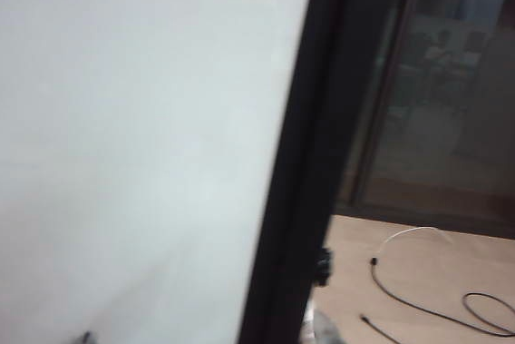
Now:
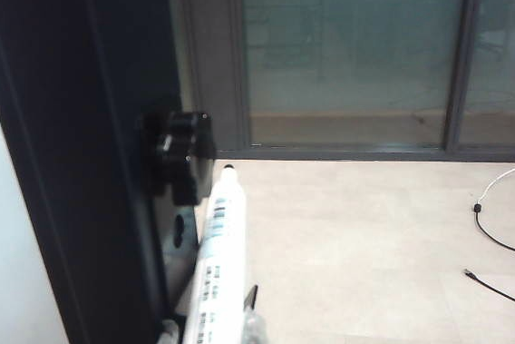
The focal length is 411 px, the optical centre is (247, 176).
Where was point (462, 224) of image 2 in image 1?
[361, 274]
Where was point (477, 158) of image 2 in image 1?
[376, 217]
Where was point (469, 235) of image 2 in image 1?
[365, 284]
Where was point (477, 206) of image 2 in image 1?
[373, 259]
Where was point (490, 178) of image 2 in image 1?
[386, 236]
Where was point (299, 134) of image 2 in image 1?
hidden
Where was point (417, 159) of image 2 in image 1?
hidden
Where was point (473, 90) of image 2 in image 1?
[380, 160]
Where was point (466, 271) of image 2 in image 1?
[362, 316]
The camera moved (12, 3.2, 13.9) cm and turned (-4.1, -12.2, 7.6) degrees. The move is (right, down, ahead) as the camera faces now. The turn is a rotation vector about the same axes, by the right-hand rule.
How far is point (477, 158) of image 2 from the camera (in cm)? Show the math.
Match in image 1: (376, 217)
Lens distortion: small
Corrected for the turn = (376, 217) rotated by (4.1, 12.2, -7.6) degrees = (483, 165)
Shift in y = 165 − 158 = 7 px, too small to triangulate
Depth ≈ 212.8 cm
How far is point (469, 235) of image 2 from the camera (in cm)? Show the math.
Match in image 1: (365, 284)
Lens distortion: small
Corrected for the turn = (365, 284) rotated by (4.1, 12.2, -7.6) degrees = (477, 238)
Shift in x = 477 − 469 = 8 px, too small to triangulate
Depth ≈ 164.2 cm
